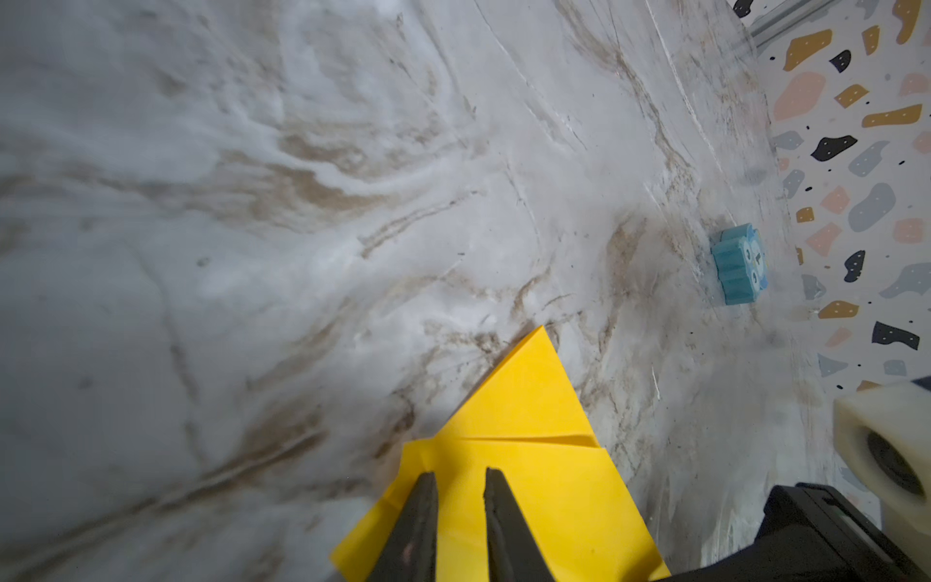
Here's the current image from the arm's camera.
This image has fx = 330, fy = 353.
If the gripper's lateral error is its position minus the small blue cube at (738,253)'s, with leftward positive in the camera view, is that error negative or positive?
positive
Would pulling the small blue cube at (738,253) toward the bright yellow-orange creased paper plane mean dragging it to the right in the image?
no
